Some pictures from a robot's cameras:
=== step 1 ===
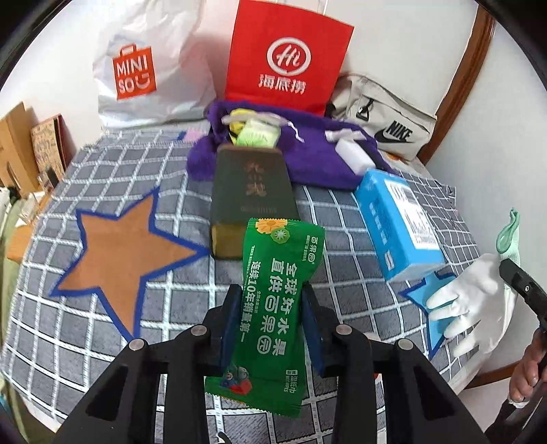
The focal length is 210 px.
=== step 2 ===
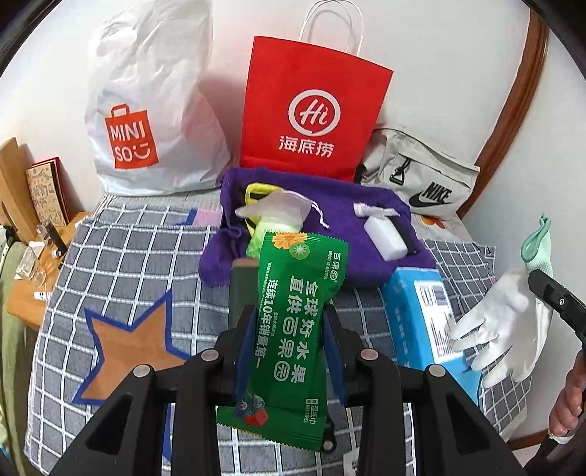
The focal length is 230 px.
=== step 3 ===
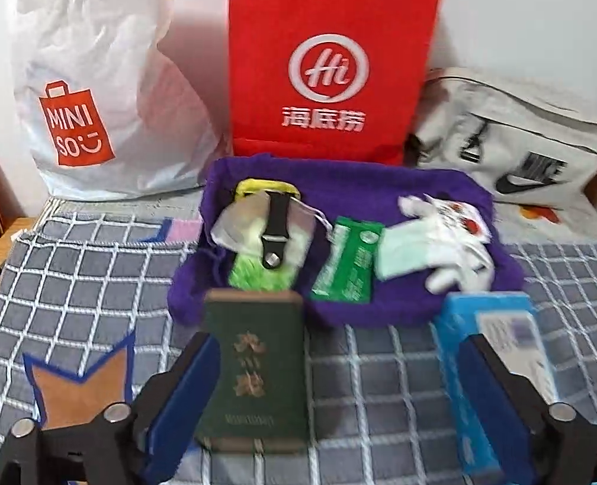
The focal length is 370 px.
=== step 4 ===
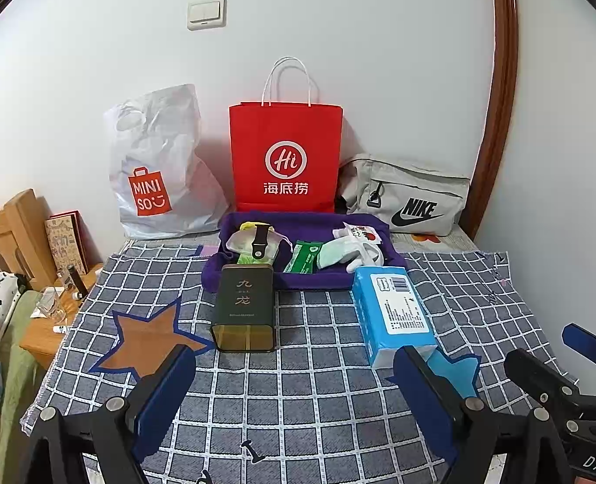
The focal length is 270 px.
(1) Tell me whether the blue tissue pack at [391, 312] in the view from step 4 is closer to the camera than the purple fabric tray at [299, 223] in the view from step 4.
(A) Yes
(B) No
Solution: (A)
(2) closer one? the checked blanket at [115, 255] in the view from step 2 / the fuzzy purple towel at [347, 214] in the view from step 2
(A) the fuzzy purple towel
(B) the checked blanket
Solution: (B)
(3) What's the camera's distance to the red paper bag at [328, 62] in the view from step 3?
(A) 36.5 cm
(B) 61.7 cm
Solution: (A)
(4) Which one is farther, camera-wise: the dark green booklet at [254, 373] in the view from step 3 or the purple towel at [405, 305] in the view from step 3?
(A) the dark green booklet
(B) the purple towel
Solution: (B)
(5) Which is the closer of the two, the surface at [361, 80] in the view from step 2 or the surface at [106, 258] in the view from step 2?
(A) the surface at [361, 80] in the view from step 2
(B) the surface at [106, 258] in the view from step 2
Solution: (B)
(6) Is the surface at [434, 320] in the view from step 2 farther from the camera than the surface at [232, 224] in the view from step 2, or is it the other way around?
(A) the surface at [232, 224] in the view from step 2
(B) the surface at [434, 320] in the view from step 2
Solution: (A)
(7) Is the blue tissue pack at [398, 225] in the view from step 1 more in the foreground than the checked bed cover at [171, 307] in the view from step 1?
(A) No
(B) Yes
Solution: (A)
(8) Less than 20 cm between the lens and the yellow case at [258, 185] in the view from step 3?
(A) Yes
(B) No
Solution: (B)
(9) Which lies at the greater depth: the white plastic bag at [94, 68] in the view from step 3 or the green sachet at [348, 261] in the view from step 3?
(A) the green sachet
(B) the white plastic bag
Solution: (A)
